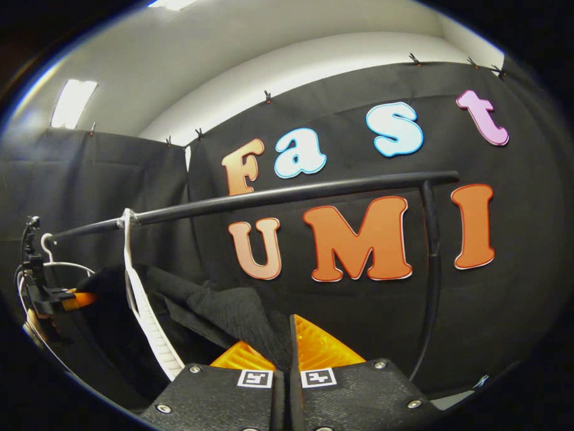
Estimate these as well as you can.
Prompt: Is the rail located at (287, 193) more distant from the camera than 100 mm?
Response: Yes.

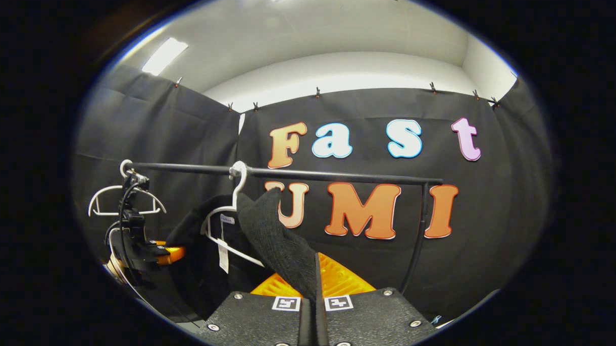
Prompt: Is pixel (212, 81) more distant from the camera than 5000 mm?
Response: No.

